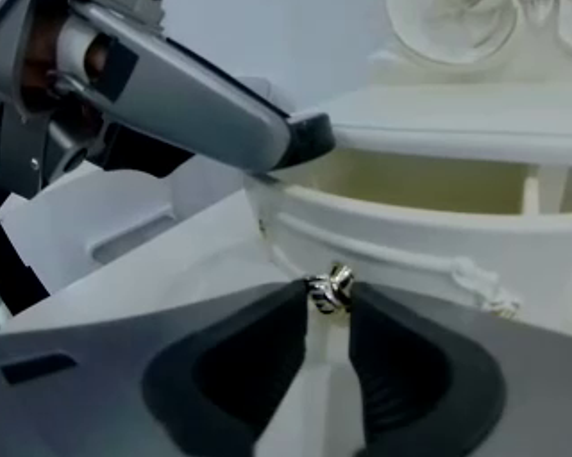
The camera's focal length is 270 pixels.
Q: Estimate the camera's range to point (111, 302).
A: 213 millimetres
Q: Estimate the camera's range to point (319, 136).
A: 115 millimetres
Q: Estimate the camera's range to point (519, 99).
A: 108 millimetres
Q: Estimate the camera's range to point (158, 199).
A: 807 millimetres
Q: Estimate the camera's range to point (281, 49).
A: 347 millimetres
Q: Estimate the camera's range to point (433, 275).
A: 101 millimetres
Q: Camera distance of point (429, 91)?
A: 168 millimetres
